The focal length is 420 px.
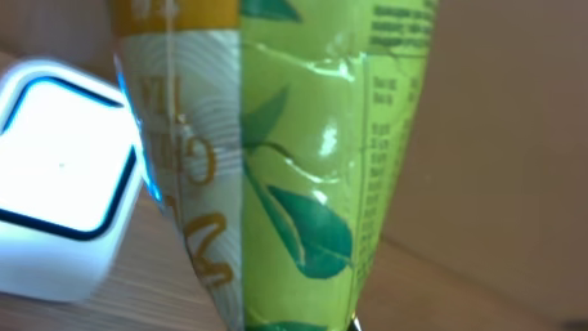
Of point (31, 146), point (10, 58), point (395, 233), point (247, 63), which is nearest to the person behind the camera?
point (247, 63)

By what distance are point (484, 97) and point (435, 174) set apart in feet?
0.335

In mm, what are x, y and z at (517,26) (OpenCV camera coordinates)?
(139, -86, 257)

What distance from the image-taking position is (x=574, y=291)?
57.9 cm

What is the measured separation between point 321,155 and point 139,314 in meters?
0.280

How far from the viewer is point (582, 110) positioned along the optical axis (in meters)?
0.306

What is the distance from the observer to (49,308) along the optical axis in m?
0.267

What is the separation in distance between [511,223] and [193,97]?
462 millimetres

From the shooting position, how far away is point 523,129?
328 mm

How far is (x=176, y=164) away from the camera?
68mm

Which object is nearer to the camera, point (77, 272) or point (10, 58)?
point (77, 272)

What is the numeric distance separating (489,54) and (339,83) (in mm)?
254

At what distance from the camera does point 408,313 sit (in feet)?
1.475

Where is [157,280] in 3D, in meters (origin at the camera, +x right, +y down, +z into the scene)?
(-0.102, 0.086, 0.313)

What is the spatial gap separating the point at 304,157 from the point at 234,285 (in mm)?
24

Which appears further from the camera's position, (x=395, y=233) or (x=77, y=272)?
(x=395, y=233)

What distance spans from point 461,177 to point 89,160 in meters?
0.311

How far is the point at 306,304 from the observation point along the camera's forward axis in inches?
2.63

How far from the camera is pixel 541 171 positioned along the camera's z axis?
0.370 metres

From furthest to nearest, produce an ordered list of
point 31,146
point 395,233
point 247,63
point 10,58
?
point 395,233 → point 10,58 → point 31,146 → point 247,63

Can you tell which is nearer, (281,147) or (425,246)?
(281,147)

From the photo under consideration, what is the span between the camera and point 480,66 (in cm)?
28.4

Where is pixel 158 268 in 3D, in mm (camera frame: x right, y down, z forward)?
(-102, 78, 317)
